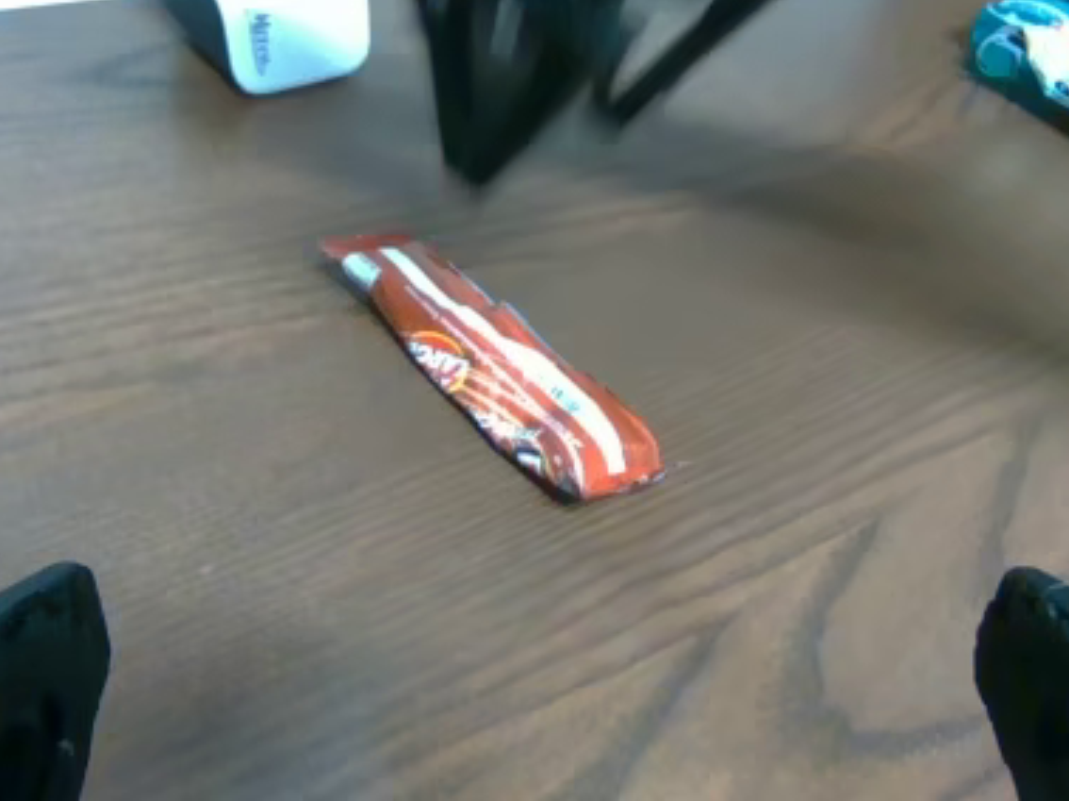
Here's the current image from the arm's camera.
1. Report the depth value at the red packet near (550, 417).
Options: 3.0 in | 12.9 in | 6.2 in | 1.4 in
12.9 in
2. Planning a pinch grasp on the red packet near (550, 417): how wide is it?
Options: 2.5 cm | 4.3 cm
4.3 cm
